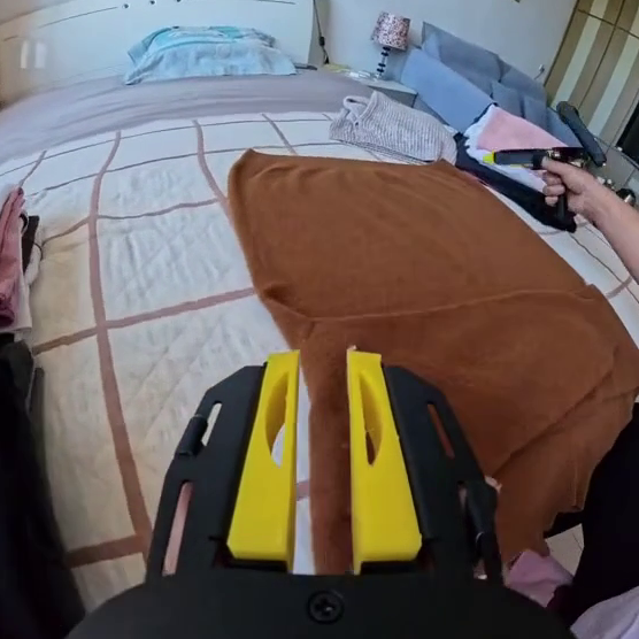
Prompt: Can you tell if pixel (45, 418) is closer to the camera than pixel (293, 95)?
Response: Yes.

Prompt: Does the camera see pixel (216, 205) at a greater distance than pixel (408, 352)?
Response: Yes.

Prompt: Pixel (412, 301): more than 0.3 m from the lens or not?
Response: Yes.

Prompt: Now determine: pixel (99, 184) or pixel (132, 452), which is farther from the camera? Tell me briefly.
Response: Probably pixel (99, 184).

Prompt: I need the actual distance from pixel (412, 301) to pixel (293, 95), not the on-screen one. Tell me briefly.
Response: Approximately 1.099 m.

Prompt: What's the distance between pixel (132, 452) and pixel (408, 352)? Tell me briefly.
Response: About 0.255 m.

